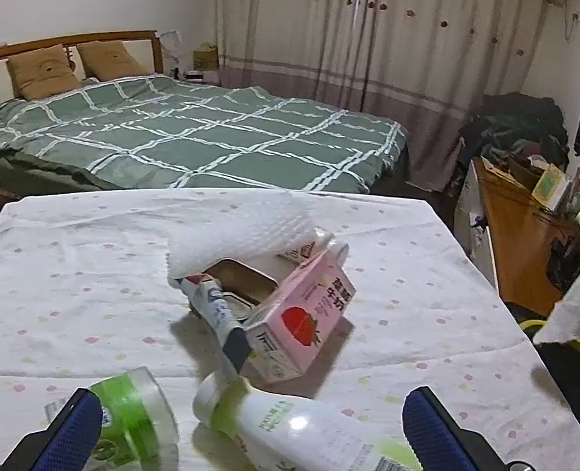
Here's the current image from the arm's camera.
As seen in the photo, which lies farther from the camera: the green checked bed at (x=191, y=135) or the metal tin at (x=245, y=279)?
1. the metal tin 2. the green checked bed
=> 2
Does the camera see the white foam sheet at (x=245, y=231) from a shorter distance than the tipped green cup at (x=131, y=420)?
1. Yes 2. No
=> 2
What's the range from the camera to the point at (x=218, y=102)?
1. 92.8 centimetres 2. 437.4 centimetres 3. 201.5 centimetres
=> 3
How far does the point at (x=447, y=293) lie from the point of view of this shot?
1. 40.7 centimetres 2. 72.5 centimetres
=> 1
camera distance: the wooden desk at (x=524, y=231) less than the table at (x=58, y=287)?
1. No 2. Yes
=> 1
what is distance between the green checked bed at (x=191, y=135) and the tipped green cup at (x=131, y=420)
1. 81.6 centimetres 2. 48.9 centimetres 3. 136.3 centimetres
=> 3
